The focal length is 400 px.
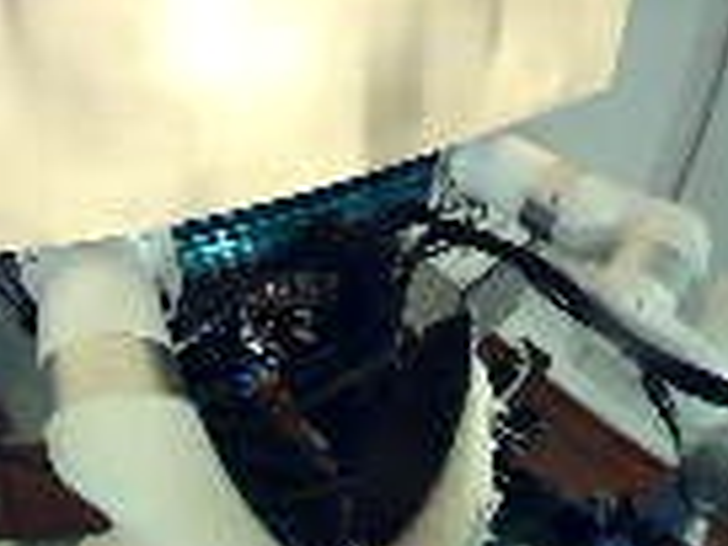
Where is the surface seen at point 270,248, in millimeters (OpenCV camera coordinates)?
(-98, -22, 448)

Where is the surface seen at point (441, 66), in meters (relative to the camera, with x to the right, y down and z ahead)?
(0.076, -0.184, 0.344)

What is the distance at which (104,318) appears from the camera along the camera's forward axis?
0.833ft

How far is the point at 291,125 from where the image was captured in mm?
296

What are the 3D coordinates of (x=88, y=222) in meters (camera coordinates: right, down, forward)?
(-0.189, -0.016, 0.261)

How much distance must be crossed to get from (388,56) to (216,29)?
14.9 centimetres

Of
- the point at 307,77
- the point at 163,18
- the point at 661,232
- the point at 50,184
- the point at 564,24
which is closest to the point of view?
the point at 163,18

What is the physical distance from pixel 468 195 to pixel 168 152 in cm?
39.0

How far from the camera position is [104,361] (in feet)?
0.78

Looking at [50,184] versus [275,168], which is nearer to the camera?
[50,184]

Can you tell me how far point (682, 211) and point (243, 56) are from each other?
0.44 metres

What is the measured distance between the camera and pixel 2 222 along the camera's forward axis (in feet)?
0.74

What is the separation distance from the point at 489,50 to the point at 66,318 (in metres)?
0.44

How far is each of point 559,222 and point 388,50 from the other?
0.27m

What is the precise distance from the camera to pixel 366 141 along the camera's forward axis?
353 millimetres

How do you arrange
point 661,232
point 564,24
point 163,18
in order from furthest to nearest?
point 564,24, point 661,232, point 163,18

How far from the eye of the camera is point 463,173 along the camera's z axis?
510mm

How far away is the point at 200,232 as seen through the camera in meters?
0.38

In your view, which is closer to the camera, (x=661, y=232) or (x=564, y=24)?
(x=661, y=232)

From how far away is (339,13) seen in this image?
24.7cm

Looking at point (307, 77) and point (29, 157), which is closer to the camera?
point (29, 157)

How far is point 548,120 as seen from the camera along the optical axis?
47.76 inches

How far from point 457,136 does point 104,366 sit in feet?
1.25
